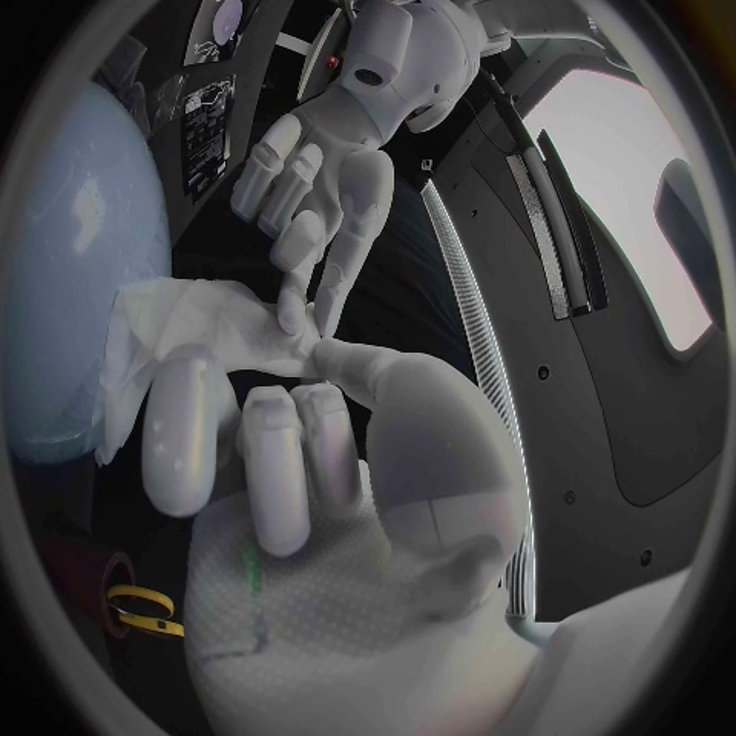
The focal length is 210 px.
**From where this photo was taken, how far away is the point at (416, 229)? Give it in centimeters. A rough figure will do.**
Around 171 cm.

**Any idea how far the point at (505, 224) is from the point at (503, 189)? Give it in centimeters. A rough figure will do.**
About 34 cm.

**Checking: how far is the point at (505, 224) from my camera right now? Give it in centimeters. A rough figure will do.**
Close to 134 cm.

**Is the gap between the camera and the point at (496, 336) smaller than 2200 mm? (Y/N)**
Y.

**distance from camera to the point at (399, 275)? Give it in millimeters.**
1245 mm from the camera.

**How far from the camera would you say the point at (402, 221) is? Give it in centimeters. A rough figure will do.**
It's roughly 161 cm from the lens.

